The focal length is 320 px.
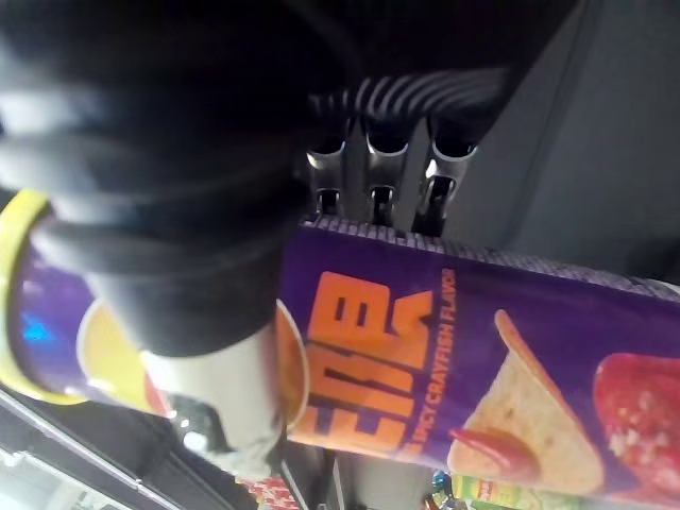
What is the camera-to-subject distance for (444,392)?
0.091 meters

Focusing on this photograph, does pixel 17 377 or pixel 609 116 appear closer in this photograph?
pixel 17 377

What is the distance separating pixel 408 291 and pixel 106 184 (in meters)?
0.077

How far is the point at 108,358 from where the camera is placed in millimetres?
94

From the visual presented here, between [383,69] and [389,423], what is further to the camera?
[389,423]

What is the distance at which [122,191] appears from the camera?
43mm

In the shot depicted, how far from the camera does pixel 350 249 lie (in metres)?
0.100

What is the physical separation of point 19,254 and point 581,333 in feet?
0.532

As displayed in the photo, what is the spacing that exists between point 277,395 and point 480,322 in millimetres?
61

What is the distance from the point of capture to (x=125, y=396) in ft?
0.325

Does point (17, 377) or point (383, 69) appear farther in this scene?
point (17, 377)

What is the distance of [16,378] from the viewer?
9.7cm

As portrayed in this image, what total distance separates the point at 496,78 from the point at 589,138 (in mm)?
391

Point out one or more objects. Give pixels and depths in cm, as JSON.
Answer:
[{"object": "purple can", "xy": [488, 371], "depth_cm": 9.2}]

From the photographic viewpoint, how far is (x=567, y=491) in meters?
0.097

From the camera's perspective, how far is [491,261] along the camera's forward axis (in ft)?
0.344

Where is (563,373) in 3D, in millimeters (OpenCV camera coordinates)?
(67, 31, 92)

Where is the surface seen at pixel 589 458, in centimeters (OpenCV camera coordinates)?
(7.5, 5.6, 9.3)
